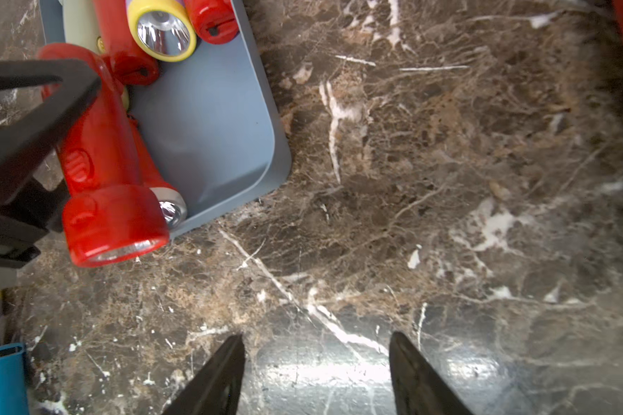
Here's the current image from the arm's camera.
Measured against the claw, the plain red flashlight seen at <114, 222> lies left.
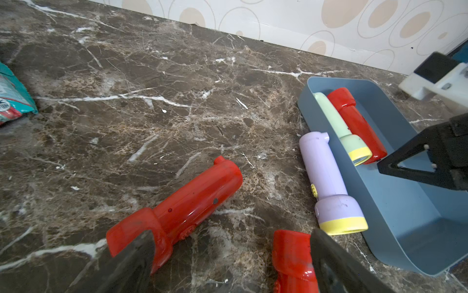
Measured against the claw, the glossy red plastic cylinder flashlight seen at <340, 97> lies right.
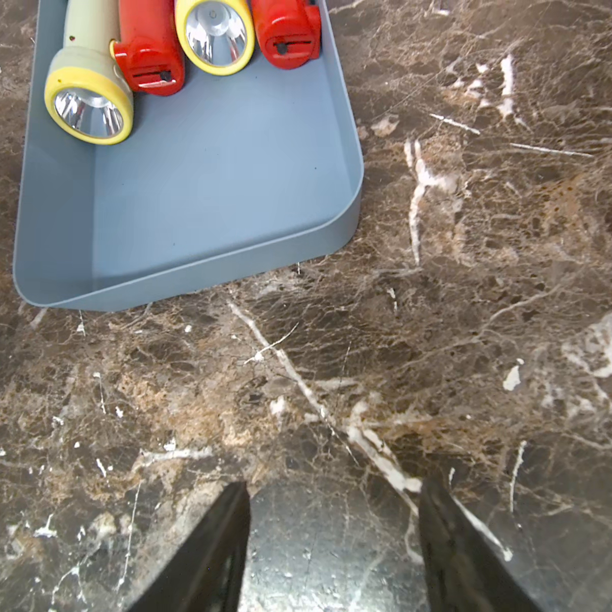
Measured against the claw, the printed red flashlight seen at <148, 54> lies left.
